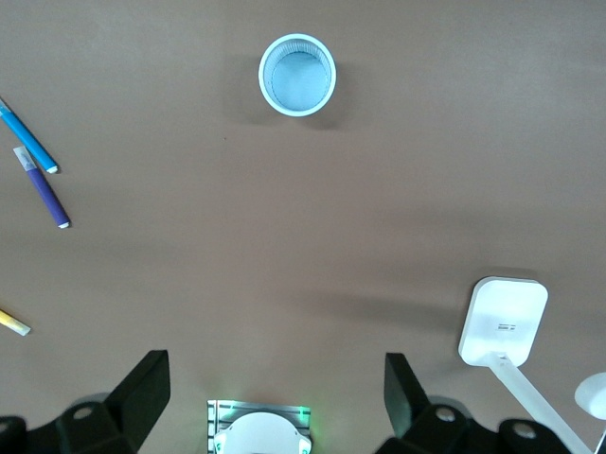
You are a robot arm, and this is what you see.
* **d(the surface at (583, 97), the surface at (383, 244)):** 0.349 m
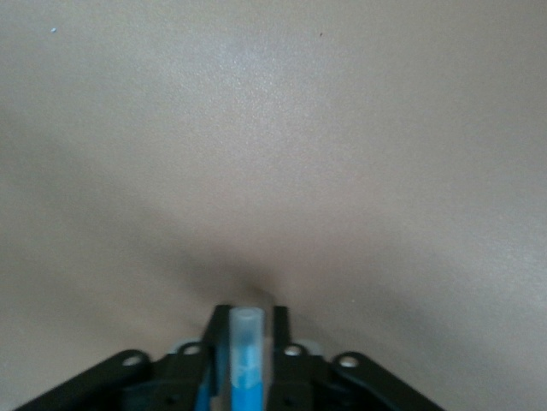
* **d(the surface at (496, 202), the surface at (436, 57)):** 0.072 m
